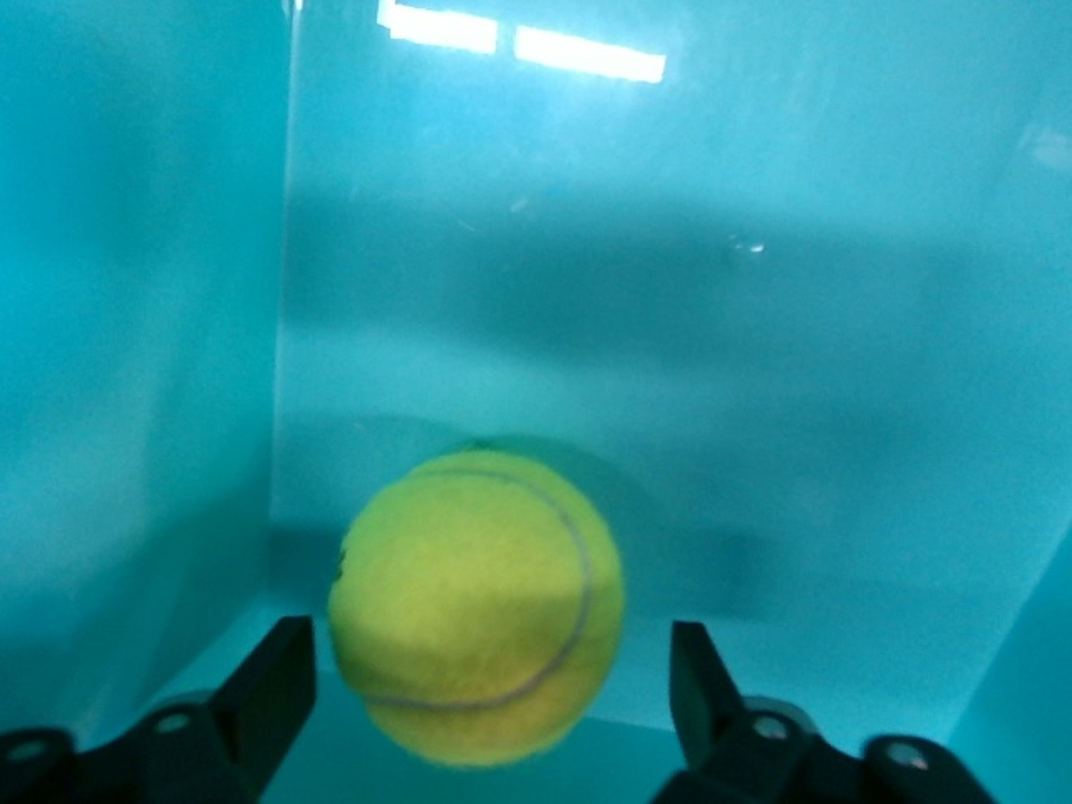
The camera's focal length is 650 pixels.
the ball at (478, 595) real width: 2.6 in.
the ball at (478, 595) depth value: 5.5 in.
